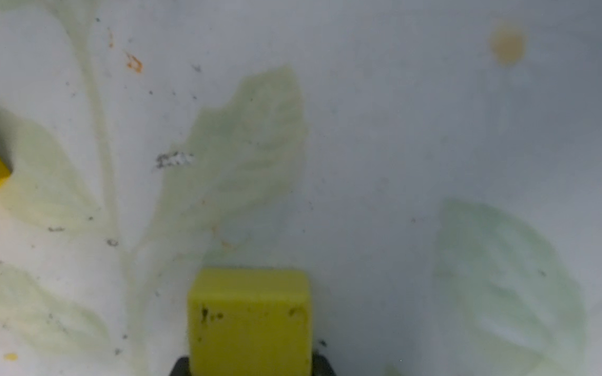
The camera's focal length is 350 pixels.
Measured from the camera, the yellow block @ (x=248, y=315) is 0.080 m away.
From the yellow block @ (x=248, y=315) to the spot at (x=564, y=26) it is 0.089 m.
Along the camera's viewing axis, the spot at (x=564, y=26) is 0.084 m out.
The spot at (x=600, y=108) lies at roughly 0.088 m from the camera.
